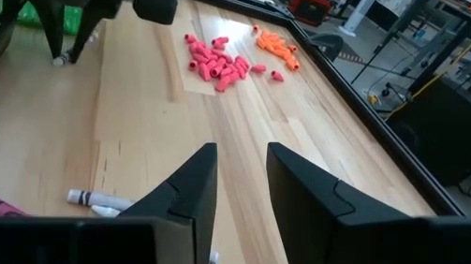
Operator: Is the silvery-grey crayon near [85, 198] farther from or closer to the camera than the green tray near [27, 18]? State which.
Robot: closer
Operator: If someone slid the silvery-grey crayon near [85, 198] over to the green tray near [27, 18], would it travel up or down in the frame?
Robot: up
Operator: Based on the image, should the gripper go left or right to approach the silvery-grey crayon near [85, 198]?
Robot: left
